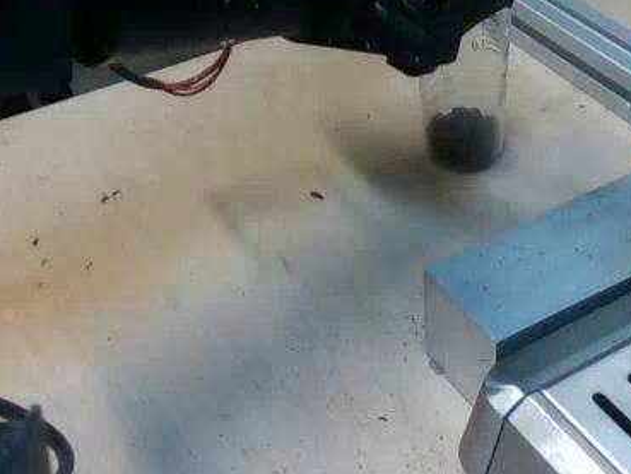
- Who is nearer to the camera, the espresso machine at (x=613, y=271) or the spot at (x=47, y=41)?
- The nearer one is the spot at (x=47, y=41).
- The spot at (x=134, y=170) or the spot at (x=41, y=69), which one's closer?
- That's the spot at (x=41, y=69).
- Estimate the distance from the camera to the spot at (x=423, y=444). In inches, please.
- 16.1in.
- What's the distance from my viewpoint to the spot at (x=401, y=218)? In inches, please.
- It's 20.2in away.
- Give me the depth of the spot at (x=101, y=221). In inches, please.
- Looks like 21.0in.
